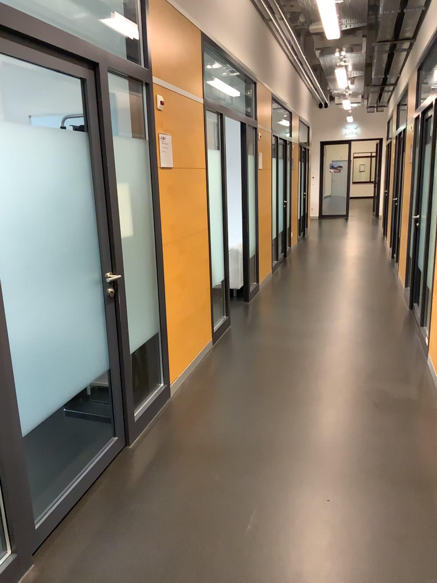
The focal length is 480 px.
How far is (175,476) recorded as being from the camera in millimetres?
2504

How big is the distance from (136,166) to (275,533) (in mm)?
2105

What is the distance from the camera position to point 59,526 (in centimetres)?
218

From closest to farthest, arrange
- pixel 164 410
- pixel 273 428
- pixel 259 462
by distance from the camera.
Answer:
pixel 259 462
pixel 273 428
pixel 164 410

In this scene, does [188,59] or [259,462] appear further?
[188,59]

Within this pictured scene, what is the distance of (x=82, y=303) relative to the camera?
7.81 feet

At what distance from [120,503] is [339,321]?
3.15m

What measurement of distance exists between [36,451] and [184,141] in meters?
2.33

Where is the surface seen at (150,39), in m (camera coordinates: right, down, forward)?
(-0.41, -1.50, 2.94)

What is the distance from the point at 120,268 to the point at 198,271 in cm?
139

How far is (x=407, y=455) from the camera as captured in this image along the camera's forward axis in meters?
2.62

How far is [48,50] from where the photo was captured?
203 centimetres

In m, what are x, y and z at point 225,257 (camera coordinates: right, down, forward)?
(0.08, -0.28, 4.80)

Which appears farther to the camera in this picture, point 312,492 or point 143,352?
point 143,352

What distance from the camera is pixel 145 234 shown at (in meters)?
3.01

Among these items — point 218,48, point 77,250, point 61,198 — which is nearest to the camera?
point 61,198

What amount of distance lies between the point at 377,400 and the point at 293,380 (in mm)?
631

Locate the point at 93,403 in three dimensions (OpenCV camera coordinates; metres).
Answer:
(-0.82, 0.77, 3.17)

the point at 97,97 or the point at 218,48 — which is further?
the point at 218,48

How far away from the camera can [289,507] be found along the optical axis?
87.9 inches

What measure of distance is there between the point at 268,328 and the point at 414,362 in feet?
4.68

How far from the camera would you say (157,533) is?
6.92 ft

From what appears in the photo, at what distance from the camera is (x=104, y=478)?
249 centimetres
